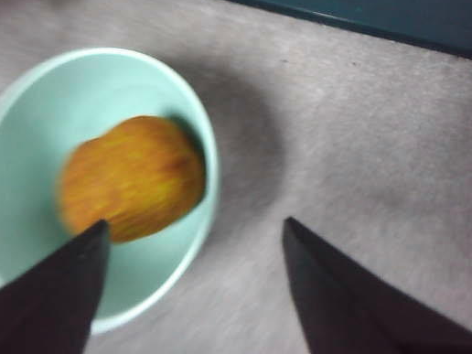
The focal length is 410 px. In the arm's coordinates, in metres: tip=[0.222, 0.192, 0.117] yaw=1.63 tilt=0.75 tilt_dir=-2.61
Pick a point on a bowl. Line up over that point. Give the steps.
Bowl: at (14, 163)
Spot straight below the gripper: (265, 241)
Gap right in the picture ≈ -0.112 m
Gap up in the picture ≈ 0.036 m
Picture right, in the arm's axes = (cos(yaw), sin(yaw)) = (cos(1.63), sin(1.63)) = (-0.059, 0.998)
Picture up, in the arm's axes = (-sin(yaw), cos(yaw)) = (-0.998, -0.059)
Move = gap right · picture right + gap up · picture up = -0.112 · (-0.059, 0.998) + 0.036 · (-0.998, -0.059) = (-0.029, -0.114) m
Target = tip + move = (0.222, 0.192) + (-0.029, -0.114) = (0.193, 0.078) m
Distance to move = √((-0.029)² + (-0.114)²) = 0.118 m
Lined up before moving (within 0.02 m)? 0.118 ≥ 0.02, so no
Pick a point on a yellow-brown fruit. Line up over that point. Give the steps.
Yellow-brown fruit: at (134, 178)
Spot straight below the gripper: (265, 241)
Gap right in the picture ≈ -0.045 m
Gap up in the picture ≈ 0.025 m
Picture right, in the arm's axes = (cos(yaw), sin(yaw)) = (cos(1.63), sin(1.63)) = (-0.059, 0.998)
Picture up, in the arm's axes = (-sin(yaw), cos(yaw)) = (-0.998, -0.059)
Move = gap right · picture right + gap up · picture up = -0.045 · (-0.059, 0.998) + 0.025 · (-0.998, -0.059) = (-0.022, -0.046) m
Target = tip + move = (0.222, 0.192) + (-0.022, -0.046) = (0.200, 0.146) m
Distance to move = √((-0.022)² + (-0.046)²) = 0.051 m
Lined up before moving (within 0.02 m)? 0.051 ≥ 0.02, so no
